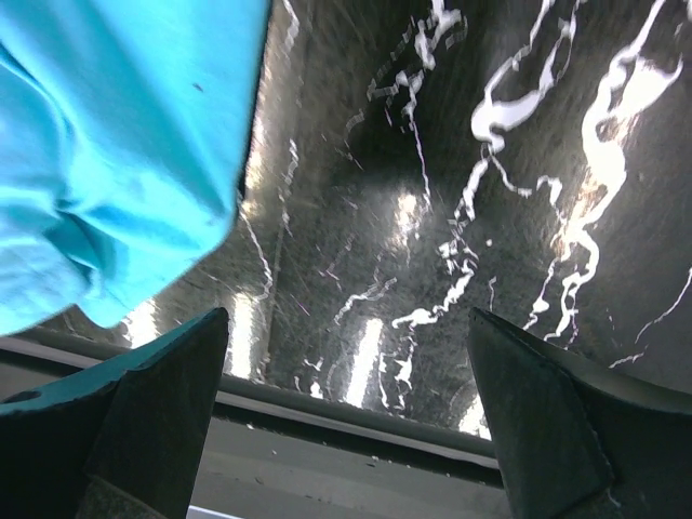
Of the point at 513,470 and the point at 247,43, the one nearer the lens is the point at 513,470.
Along the depth axis, the point at 389,359 lies beyond the point at 329,226 by 1.5 inches.
From the camera's viewpoint, the closer of the point at 422,273 and the point at 608,390 is the point at 608,390.
From the lens, the point at 258,41 is about 6.1 inches away.
